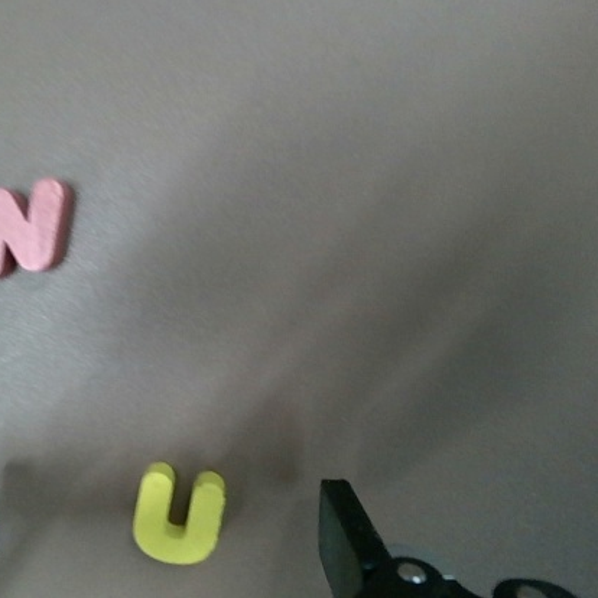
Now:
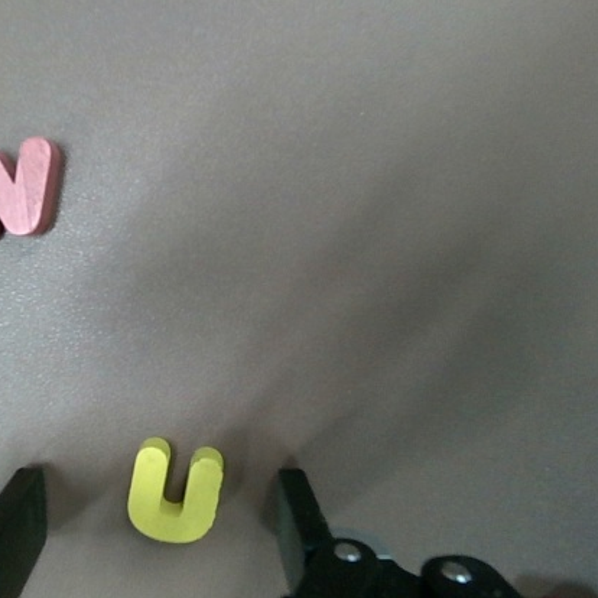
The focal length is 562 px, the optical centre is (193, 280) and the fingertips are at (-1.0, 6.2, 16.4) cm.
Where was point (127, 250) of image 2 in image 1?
[133, 284]
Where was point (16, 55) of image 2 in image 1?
[30, 100]
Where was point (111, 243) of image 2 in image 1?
[118, 277]
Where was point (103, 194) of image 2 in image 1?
[111, 231]
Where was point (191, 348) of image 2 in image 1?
[193, 373]
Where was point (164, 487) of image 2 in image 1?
[168, 511]
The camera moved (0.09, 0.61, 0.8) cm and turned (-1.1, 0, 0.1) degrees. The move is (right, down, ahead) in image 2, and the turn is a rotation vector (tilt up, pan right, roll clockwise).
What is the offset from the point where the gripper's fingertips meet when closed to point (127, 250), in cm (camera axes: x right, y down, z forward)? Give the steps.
Same point in image 1: (133, 284)
Lens distortion: small
Corrected for the turn = (133, 284) rotated by (1.1, 0, -0.1) degrees = (133, 273)
Disparity in y = 273 - 250 = 23 px
Pixels from centre = 273 - 280 = -7 px
Depth = (focal length × move down - pixels from centre × move ahead) / disparity = (562 × 0.61 - (-7) × 0.8) / 23 = (342.82 - (-5.6)) / 23 = 348.42 / 23 = 15.1 cm
Right of the camera = (x - centre x) × depth / focal length = (127 - 193) × 15.1 / 562 = -1.8 cm
Down from the camera = (y - centre y) × depth / focal length = (250 - 280) × 15.1 / 562 = -0.8 cm
Offset = (right, down, depth) - fingertips = (-1.8, -0.8, 15.1) - (-1.0, 6.2, 16.4) = (-0.8, -7.0, -1.3) cm
Between the fingers? no
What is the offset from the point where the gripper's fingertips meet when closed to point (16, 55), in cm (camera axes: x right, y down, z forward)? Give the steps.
Same point in image 1: (30, 100)
Lens distortion: small
Corrected for the turn = (30, 100) rotated by (1.1, 0, -0.1) degrees = (29, 88)
Disparity in y = 88 - 55 = 33 px
Pixels from centre = 88 - 280 = -192 px
Depth = (focal length × move down - pixels from centre × move ahead) / disparity = (562 × 0.61 - (-192) × 0.8) / 33 = (342.82 - (-153.6)) / 33 = 496.42 / 33 = 15.0 cm
Right of the camera = (x - centre x) × depth / focal length = (16 - 193) × 15.0 / 562 = -4.7 cm
Down from the camera = (y - centre y) × depth / focal length = (55 - 280) × 15.0 / 562 = -6.0 cm
Offset = (right, down, depth) - fingertips = (-4.7, -6.0, 15.0) - (-1.0, 6.2, 16.4) = (-3.7, -12.2, -1.4) cm
Between the fingers? no
